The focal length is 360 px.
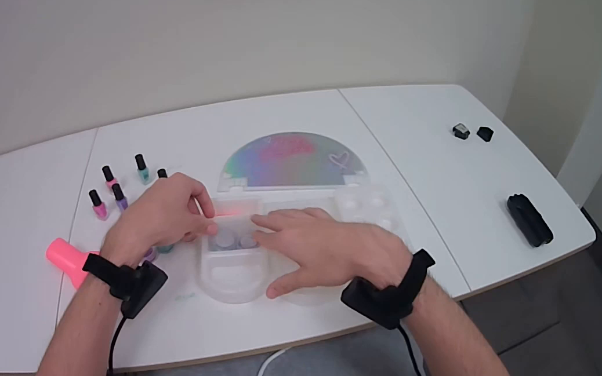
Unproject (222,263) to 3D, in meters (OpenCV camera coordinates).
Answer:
(-0.105, 0.101, 0.462)

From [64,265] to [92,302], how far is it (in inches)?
7.44

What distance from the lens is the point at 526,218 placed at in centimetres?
55.4

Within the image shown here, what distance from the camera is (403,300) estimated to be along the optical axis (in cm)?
31.7

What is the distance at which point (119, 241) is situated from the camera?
0.340 meters

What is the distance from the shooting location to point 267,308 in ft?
1.444

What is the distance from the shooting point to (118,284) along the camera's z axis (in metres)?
0.325

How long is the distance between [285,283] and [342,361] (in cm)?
17.3

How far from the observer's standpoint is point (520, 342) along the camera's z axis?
3.662 feet

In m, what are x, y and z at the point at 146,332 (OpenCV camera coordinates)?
(-0.205, 0.192, 0.417)

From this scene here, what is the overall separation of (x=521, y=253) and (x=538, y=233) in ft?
0.179

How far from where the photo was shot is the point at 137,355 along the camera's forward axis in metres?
0.402

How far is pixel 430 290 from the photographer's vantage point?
12.71 inches

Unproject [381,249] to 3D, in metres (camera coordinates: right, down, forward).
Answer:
(0.076, 0.057, 0.329)

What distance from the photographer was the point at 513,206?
0.577 metres
